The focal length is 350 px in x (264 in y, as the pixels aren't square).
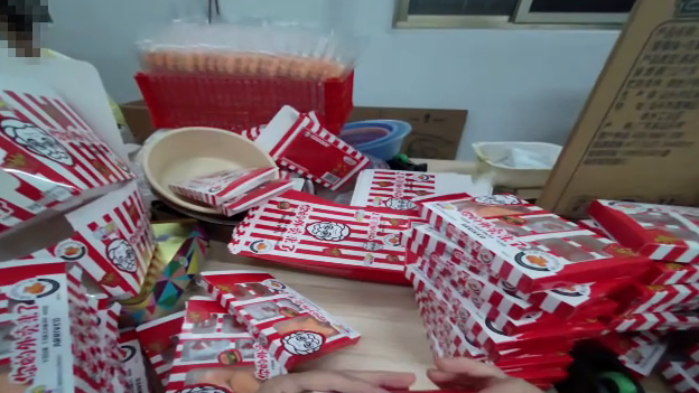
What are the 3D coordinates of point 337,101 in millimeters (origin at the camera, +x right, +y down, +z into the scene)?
(-28, -265, 868)

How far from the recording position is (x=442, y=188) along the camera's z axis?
2.655 feet

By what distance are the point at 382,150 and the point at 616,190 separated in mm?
591

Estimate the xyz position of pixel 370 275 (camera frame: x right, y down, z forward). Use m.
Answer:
(0.035, 0.182, 0.582)

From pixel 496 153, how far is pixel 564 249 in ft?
2.896

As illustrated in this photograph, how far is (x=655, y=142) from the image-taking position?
1.491ft

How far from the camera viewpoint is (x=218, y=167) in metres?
0.803

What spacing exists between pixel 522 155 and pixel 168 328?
111.8 cm

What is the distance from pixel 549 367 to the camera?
377mm

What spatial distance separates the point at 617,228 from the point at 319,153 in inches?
22.97

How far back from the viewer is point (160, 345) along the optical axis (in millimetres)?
418

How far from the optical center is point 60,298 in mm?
298

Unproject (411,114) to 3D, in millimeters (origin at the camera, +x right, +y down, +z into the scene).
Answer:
(324, -543, 2083)

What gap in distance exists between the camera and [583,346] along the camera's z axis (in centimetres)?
39.6

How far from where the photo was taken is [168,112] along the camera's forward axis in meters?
0.885

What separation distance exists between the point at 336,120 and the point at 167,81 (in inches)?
14.97

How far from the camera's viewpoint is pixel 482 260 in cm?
34.5

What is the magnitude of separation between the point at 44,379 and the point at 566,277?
42.3 centimetres
